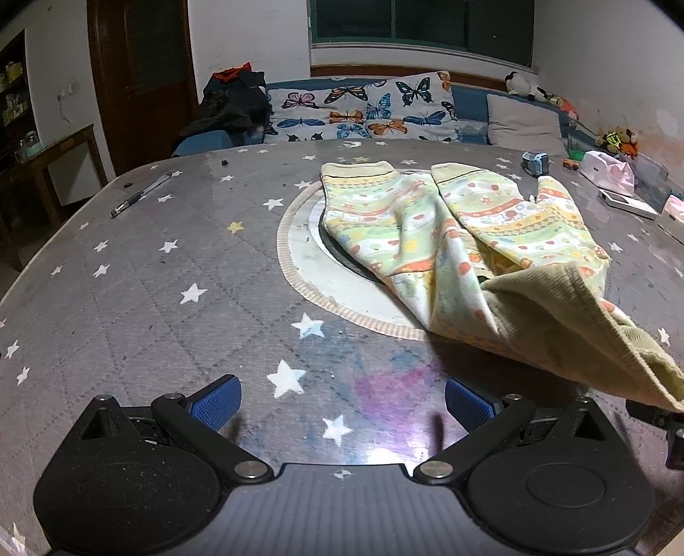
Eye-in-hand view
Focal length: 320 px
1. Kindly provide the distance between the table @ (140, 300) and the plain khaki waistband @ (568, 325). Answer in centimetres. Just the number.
29.8
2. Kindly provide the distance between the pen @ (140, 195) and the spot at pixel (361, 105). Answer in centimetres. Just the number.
162.9
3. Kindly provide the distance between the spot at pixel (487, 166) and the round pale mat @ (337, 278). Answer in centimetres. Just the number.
38.1
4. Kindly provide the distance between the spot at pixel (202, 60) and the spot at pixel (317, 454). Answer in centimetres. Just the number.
235.6
